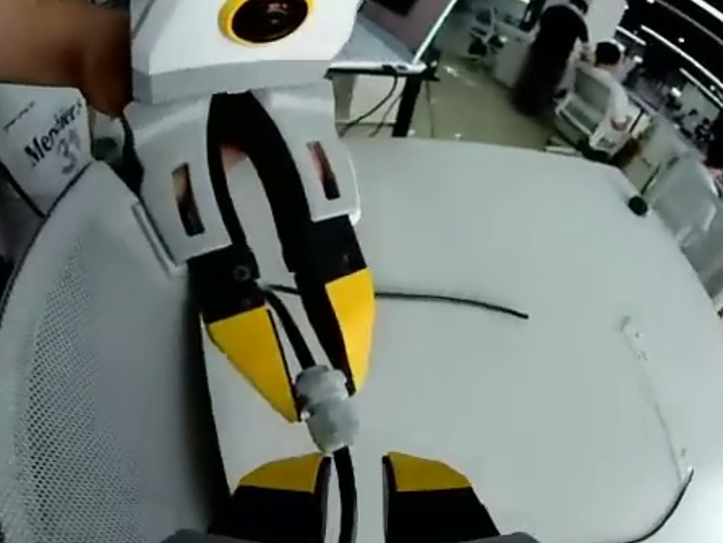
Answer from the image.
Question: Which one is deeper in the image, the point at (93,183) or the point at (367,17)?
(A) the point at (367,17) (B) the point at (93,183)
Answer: (A) the point at (367,17)

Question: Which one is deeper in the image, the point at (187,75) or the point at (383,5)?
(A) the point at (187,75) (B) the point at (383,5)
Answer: (B) the point at (383,5)

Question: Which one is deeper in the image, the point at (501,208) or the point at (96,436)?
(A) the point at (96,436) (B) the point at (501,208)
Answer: (B) the point at (501,208)

